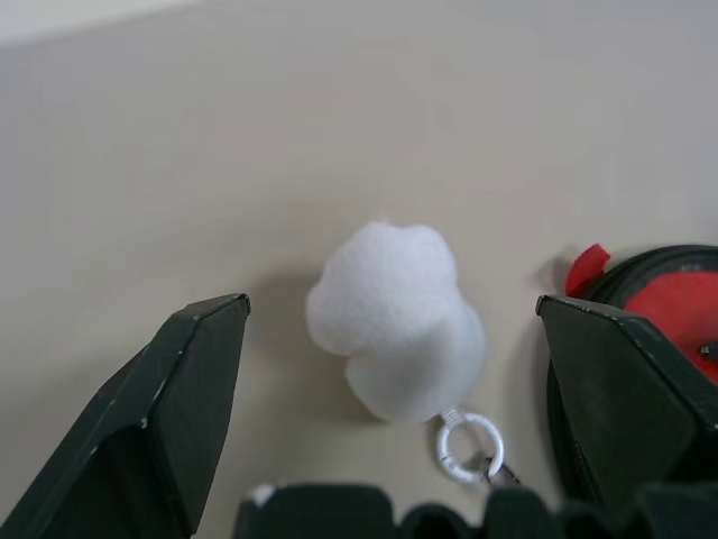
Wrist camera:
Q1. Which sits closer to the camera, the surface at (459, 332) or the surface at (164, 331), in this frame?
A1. surface at (164, 331)

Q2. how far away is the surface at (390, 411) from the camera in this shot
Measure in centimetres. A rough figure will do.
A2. 14

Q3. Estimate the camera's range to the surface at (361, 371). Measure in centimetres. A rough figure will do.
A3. 14

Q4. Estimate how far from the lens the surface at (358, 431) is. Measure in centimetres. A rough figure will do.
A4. 14

